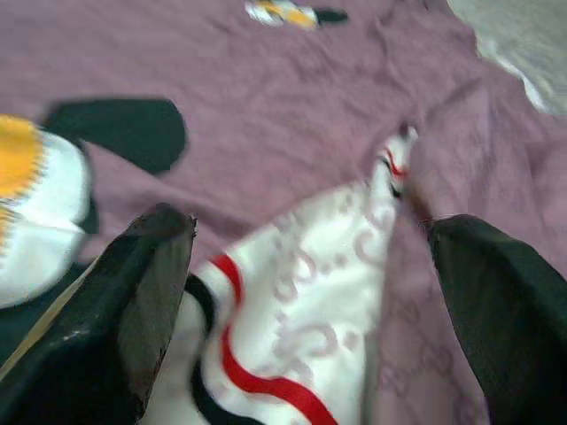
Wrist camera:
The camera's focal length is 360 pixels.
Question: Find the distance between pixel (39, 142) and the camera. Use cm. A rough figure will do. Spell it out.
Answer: twenty-three centimetres

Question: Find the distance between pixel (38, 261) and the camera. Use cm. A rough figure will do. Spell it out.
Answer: seventeen centimetres

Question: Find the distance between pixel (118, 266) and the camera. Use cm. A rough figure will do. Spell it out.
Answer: seven centimetres

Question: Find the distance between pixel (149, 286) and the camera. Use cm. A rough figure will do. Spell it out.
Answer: seven centimetres

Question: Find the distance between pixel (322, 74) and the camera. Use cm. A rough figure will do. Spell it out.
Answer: thirty-five centimetres

